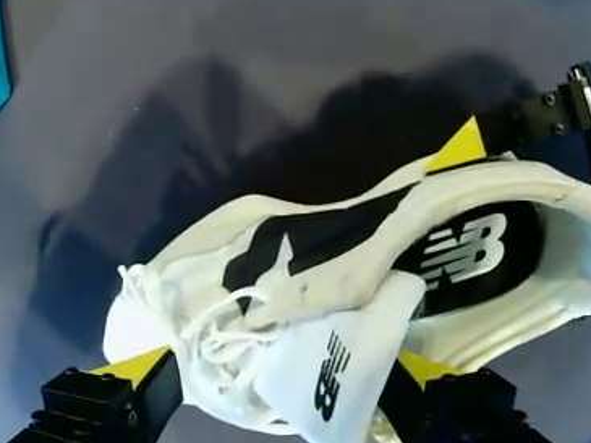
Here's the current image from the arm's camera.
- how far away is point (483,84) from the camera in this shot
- Approx. 17.7 cm
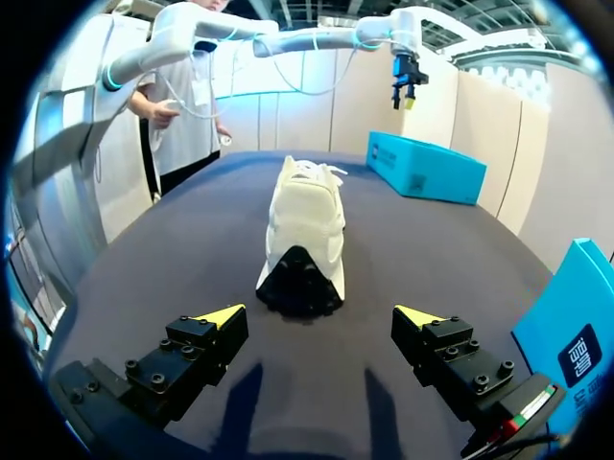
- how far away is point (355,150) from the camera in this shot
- Approx. 184.5 cm
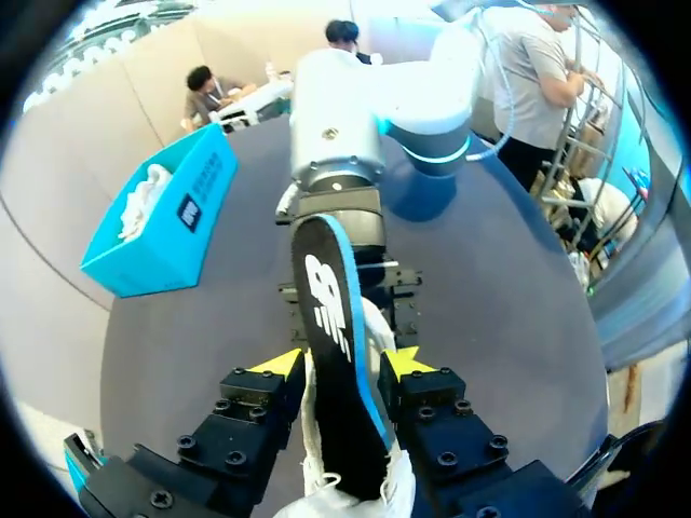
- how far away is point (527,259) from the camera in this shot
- Approx. 27.0 cm
